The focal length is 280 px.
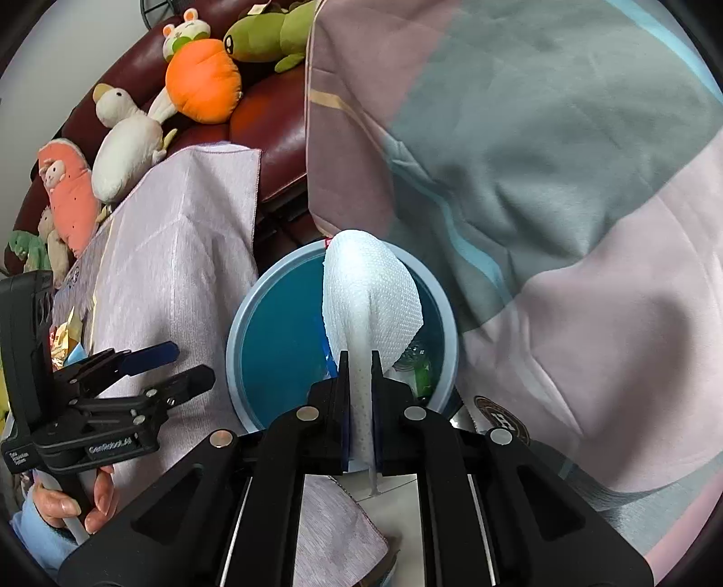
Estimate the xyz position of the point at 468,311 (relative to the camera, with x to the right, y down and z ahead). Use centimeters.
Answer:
(9.2, 1.7, 21.7)

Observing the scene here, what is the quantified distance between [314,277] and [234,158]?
321 millimetres

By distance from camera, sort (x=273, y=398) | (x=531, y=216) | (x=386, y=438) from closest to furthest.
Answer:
(x=386, y=438), (x=531, y=216), (x=273, y=398)

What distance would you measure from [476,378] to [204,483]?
23.1 cm

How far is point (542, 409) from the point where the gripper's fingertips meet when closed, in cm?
12.9

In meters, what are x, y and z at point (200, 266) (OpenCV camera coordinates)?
(-0.183, -0.029, 0.288)

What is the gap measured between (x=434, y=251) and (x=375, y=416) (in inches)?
7.79

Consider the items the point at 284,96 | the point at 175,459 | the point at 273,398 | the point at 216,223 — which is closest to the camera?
the point at 175,459

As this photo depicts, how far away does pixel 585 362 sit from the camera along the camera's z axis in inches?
3.86

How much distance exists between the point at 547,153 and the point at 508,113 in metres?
0.030

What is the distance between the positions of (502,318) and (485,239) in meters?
0.058

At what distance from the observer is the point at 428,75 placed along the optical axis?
0.134 metres

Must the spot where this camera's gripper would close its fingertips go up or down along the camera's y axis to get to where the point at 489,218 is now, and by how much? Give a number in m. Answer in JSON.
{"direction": "up", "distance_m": 0.078}

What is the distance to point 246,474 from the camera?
2.51 inches

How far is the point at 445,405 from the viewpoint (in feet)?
0.632

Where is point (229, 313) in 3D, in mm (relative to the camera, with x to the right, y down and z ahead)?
(-152, 26, 303)

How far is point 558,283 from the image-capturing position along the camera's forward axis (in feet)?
0.355

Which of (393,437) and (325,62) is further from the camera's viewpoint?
(325,62)

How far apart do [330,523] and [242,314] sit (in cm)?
24.0

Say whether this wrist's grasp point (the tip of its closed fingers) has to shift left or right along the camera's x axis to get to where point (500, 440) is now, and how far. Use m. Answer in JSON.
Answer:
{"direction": "right", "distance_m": 0.040}

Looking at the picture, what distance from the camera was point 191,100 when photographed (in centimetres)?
54.5

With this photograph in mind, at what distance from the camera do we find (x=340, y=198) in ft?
1.104

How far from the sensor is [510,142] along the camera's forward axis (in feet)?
0.361

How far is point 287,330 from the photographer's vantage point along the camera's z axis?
13.53 inches

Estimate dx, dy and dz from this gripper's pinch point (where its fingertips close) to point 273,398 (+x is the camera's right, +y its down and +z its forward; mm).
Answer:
(-95, 83, 155)

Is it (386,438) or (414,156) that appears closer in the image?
(386,438)

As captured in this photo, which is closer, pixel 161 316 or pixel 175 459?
pixel 175 459
